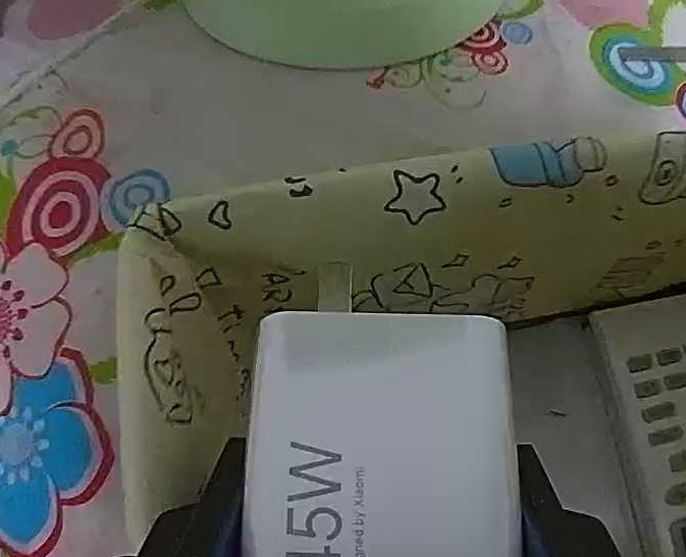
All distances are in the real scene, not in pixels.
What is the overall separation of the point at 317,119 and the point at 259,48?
50mm

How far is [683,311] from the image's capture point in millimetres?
190

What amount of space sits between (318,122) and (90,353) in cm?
13.1

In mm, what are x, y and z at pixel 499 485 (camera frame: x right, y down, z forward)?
(25, 33, 93)

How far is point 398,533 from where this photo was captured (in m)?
0.089

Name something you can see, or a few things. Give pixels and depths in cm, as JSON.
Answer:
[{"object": "remote", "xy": [684, 437], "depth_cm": 17.2}, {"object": "fabric bin", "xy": [470, 204], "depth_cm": 13.7}]

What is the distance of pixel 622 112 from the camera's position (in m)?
0.261

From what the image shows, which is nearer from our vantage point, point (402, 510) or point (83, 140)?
point (402, 510)

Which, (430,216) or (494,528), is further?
(430,216)

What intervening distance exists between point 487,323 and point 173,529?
6.3 cm

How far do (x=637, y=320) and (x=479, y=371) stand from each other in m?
0.112

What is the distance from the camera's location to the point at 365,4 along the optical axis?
0.269 metres

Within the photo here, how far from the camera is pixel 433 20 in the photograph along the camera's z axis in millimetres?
274

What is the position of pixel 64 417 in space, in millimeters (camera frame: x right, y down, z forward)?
(-101, 50, 207)

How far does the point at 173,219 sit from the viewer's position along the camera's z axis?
0.130 meters

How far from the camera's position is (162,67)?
27.6 centimetres

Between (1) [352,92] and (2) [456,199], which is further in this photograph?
(1) [352,92]

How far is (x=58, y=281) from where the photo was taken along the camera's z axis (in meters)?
0.230
